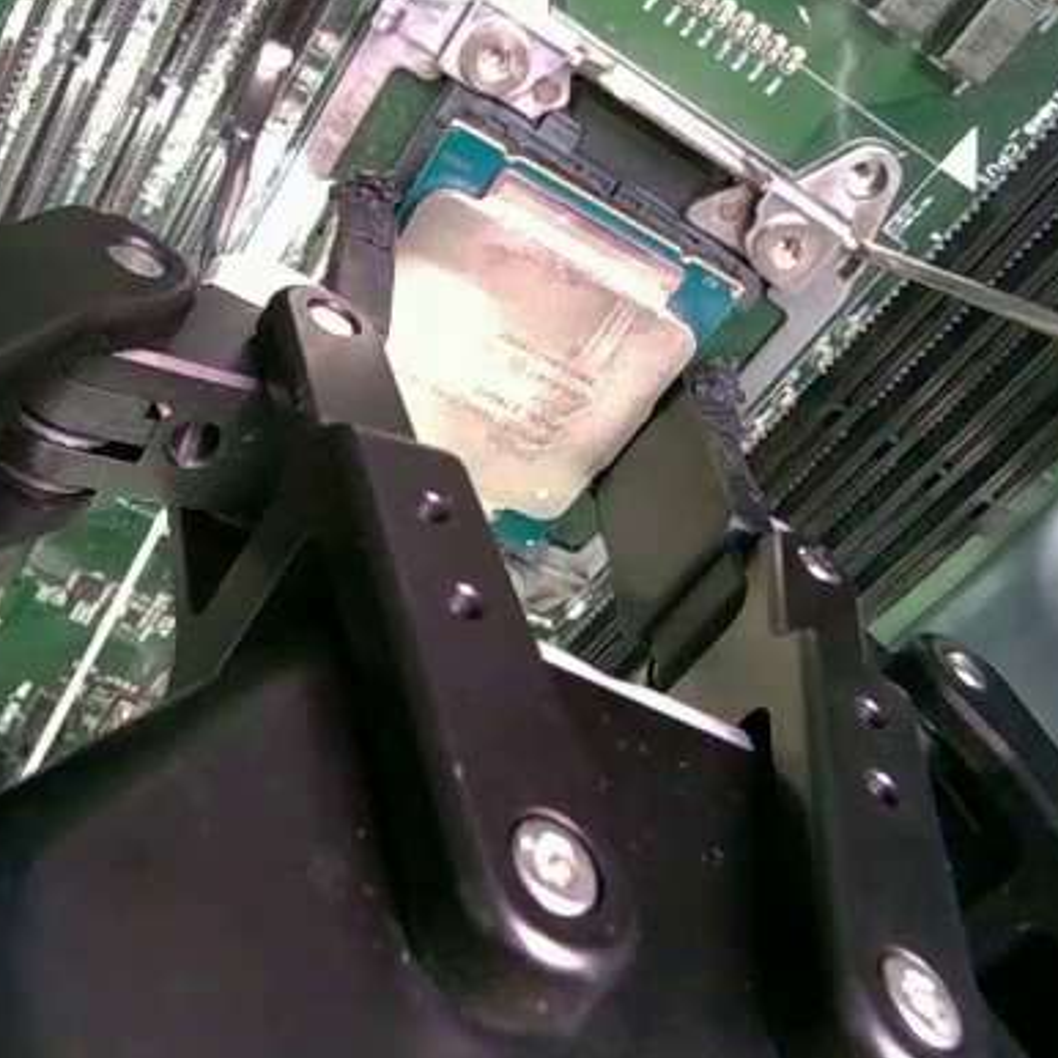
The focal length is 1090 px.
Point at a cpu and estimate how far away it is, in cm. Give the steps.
Location: (522, 341)
Edges: (394, 244), (642, 420)
Span in the image = √((642 - 394)² + (420 - 244)²) = 304 px
True span ≈ 4.3 cm
Distance from the camera = focal length × true span / span in the image = 1090 × 4.3 / 304 = 15.4 cm
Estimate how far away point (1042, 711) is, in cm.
15.9
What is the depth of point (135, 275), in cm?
10.2
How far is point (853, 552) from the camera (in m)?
0.176
